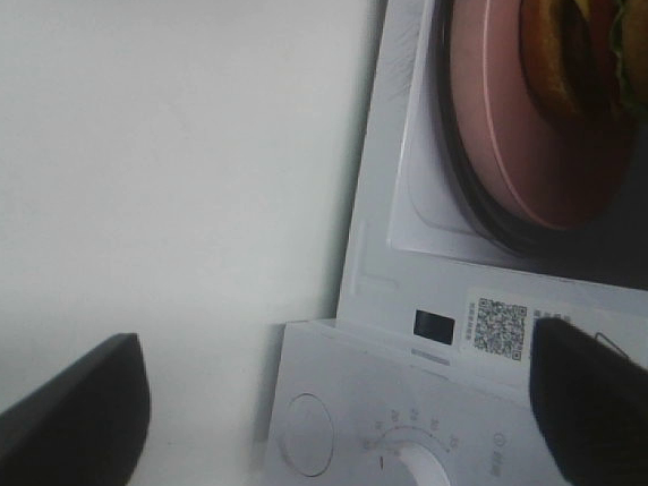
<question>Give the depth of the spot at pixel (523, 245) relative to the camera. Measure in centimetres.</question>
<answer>Approximately 36 cm.</answer>
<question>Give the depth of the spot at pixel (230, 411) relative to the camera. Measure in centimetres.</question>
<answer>Approximately 30 cm.</answer>
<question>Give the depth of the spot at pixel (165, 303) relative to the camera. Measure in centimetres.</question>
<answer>Approximately 27 cm.</answer>
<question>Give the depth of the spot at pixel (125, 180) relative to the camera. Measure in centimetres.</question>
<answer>Approximately 25 cm.</answer>
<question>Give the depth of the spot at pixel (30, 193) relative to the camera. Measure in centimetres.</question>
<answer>Approximately 23 cm.</answer>
